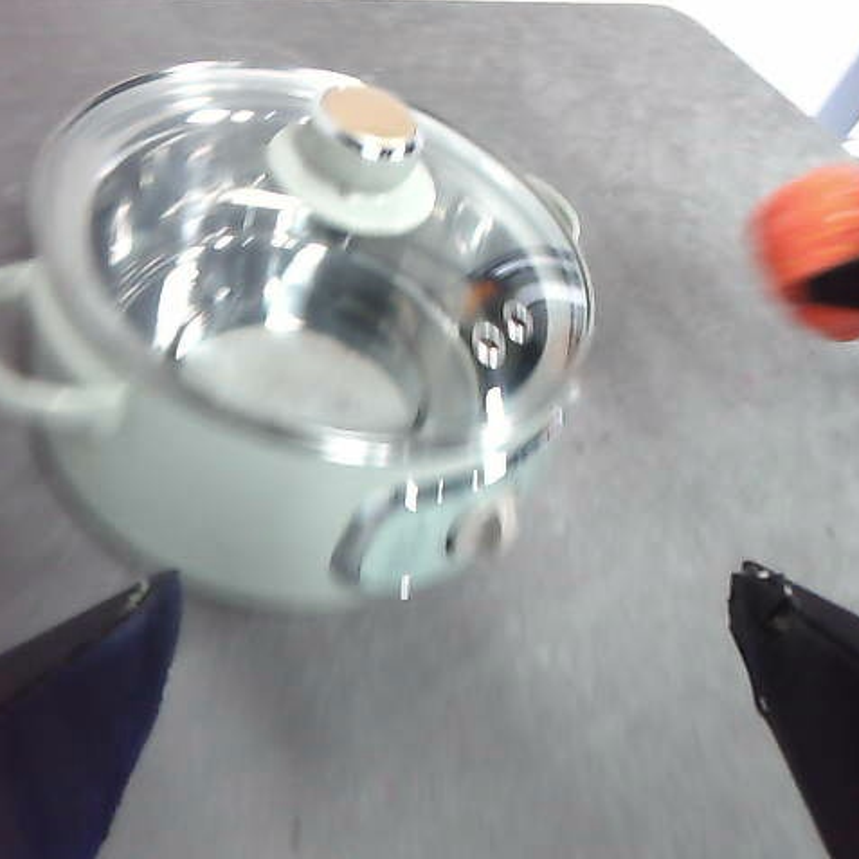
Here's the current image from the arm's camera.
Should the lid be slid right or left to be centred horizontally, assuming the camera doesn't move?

right

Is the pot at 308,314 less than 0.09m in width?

Nope

